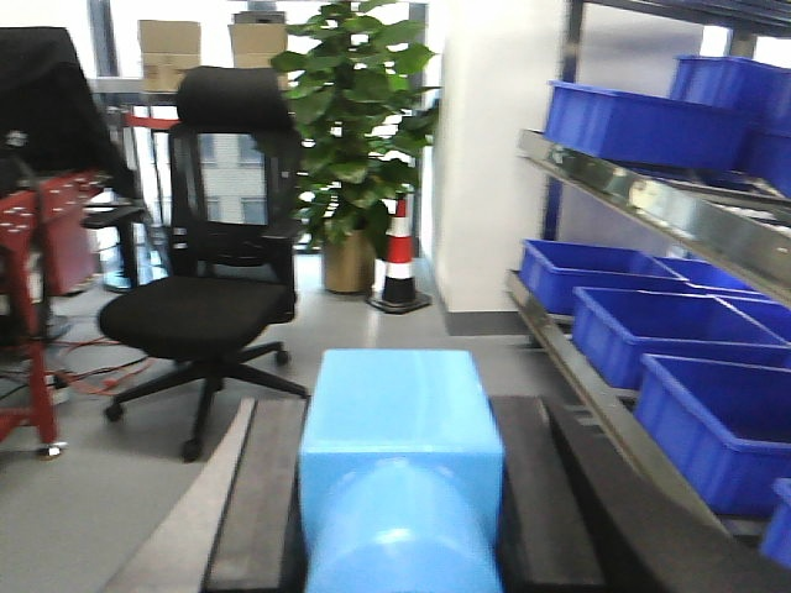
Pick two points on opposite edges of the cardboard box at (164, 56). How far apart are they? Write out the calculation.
True span ≈ 22.5 cm
Opposite edges: (142, 56), (199, 56)
Span in pixels = 199 - 142 = 57 px
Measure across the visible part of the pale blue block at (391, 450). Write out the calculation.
True span ≈ 2.9 cm
Opposite edges: (300, 450), (502, 450)
Span in pixels = 502 - 300 = 202 px
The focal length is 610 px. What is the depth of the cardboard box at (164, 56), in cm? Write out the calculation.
Distance from the camera = focal length · true span / span in pixels = 610 · 22.5 / 57 = 240.8 cm
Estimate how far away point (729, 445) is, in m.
1.08
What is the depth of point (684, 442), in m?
1.23
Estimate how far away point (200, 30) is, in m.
2.54
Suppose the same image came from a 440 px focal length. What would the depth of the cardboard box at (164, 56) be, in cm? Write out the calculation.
Distance from the camera = focal length · true span / span in pixels = 440 · 22.5 / 57 = 173.7 cm
